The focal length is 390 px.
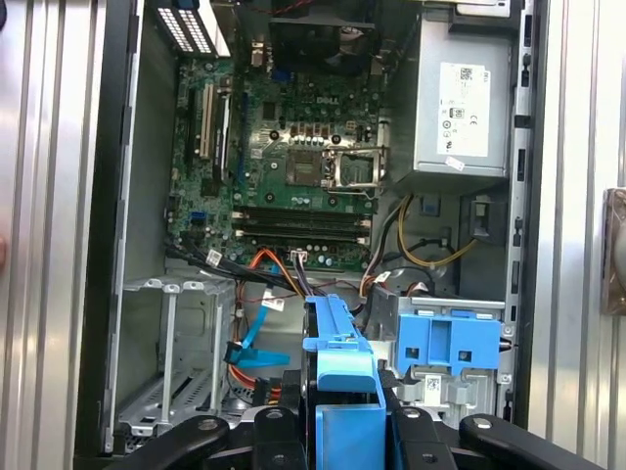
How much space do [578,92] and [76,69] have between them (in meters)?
0.638

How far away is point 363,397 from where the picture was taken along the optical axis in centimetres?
12.5

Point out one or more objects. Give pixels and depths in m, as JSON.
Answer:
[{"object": "blue drive caddy", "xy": [450, 338], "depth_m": 0.309}, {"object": "power supply", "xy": [460, 108], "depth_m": 0.325}, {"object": "motherboard", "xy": [293, 147], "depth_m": 0.465}, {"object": "disk", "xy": [343, 387], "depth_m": 0.122}, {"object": "empty metal cage", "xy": [171, 352], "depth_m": 0.323}]

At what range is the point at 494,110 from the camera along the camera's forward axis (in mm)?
324

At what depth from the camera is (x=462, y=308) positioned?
31.9 cm

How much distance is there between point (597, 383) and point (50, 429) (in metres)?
0.686

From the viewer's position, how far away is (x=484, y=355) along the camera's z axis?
309mm

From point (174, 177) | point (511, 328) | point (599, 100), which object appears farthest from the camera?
point (599, 100)

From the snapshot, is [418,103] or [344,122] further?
[344,122]

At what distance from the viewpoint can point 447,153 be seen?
324 mm

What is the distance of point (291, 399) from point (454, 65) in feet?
1.014

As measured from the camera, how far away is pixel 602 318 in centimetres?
48.5

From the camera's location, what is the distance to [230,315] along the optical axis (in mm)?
381

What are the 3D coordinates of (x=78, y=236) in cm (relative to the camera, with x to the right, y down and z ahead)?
(-28.9, -0.4, 48.0)

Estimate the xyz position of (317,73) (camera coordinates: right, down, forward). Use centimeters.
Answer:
(0.8, -18.7, 43.7)

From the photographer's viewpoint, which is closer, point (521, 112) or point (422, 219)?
point (521, 112)

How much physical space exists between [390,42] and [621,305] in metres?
0.422

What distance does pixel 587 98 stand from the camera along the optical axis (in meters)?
0.490
